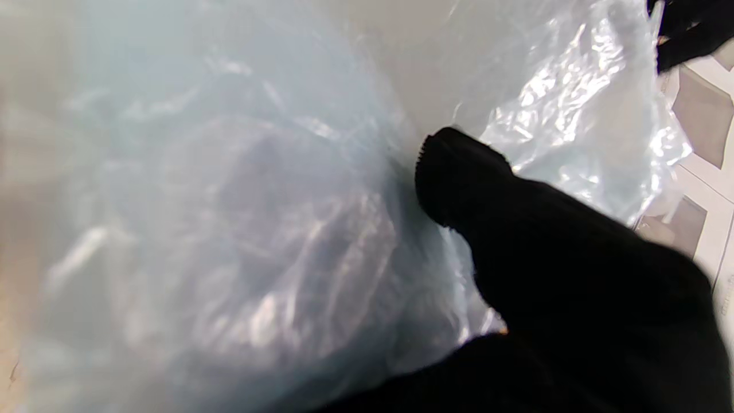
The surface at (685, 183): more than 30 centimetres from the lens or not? yes
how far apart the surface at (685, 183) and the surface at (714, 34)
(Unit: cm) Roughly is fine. approx. 46 centimetres
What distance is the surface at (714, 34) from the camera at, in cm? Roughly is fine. approx. 19 centimetres
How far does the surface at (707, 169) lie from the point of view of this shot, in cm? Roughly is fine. approx. 53 centimetres
